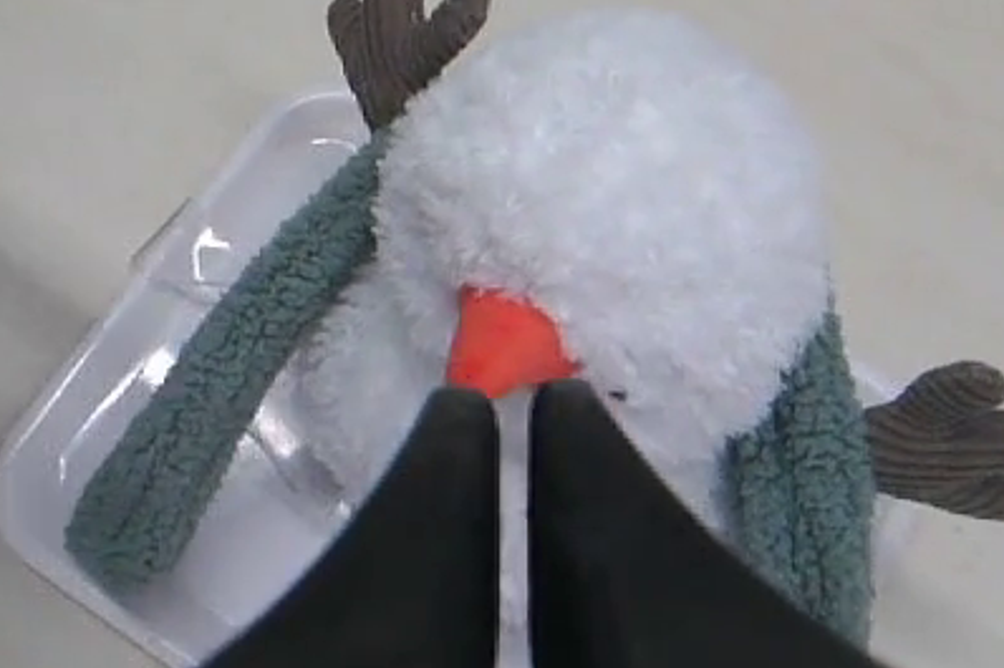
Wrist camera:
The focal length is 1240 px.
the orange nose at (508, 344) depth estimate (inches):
10.2
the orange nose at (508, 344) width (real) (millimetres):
24
